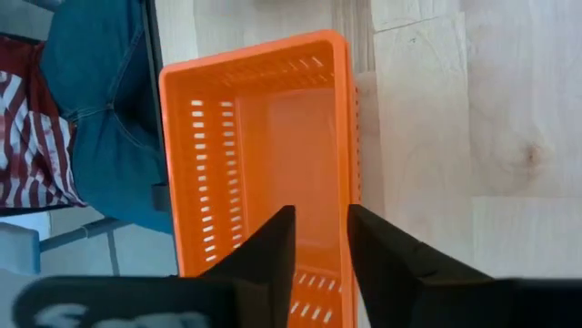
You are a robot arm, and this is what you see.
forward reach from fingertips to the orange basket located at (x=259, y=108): 4.6 in
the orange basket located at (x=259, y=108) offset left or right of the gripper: left by 1.3 in
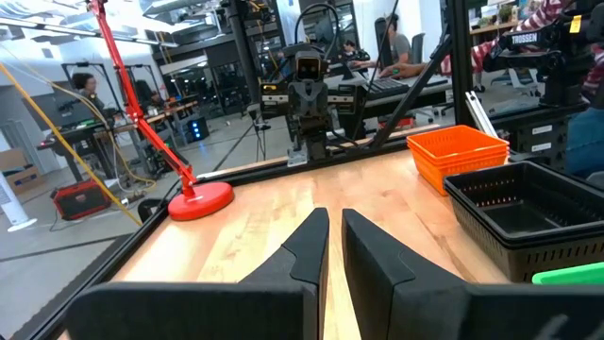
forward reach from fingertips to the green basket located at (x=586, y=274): 3.1 in
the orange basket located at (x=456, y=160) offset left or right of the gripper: right by 8.6 in
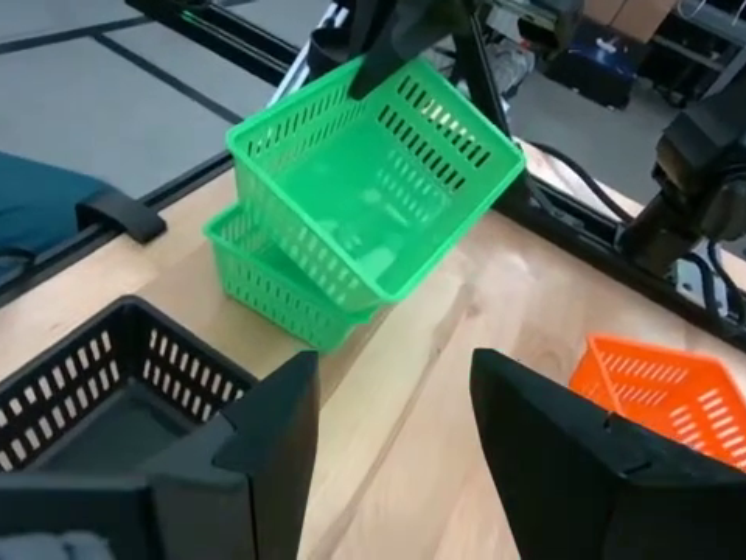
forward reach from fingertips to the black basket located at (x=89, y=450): 4.3 in
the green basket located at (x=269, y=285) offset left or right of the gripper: left by 2.2 in
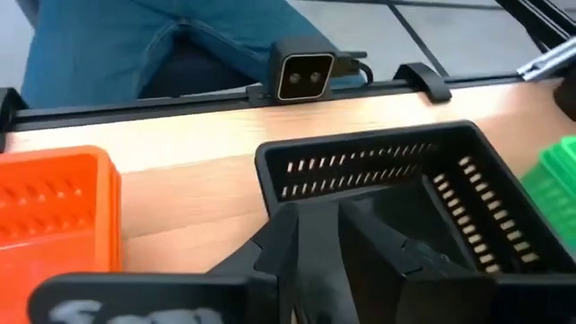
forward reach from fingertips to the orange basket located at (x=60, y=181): 0.7 in
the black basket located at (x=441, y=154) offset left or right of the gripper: right by 4.0 in
